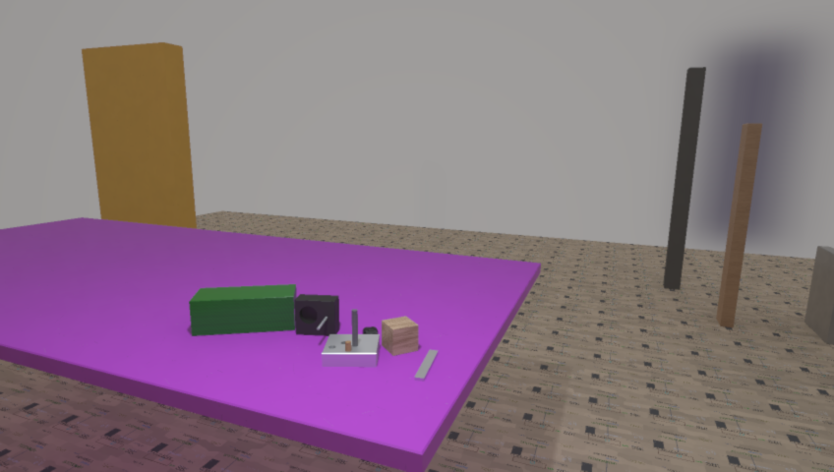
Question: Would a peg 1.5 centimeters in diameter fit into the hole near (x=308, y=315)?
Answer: Yes

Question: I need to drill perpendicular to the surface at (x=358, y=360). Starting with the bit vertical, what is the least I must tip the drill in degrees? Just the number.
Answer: 90

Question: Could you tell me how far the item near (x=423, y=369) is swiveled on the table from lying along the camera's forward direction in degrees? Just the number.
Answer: 14

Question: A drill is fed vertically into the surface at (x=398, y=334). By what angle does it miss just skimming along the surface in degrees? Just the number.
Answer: 0

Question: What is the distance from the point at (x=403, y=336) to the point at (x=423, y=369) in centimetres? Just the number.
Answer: 7.4

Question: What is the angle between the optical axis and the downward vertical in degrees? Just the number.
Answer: 79

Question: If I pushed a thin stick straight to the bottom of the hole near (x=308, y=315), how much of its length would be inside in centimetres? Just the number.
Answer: 1.3

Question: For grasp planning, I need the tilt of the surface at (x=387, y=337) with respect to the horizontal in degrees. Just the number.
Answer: 90

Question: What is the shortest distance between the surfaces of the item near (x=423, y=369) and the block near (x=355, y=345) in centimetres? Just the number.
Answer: 6.6

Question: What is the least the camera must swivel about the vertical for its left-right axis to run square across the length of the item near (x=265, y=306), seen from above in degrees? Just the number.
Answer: 80

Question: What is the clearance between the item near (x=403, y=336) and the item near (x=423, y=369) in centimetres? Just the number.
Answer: 1.9

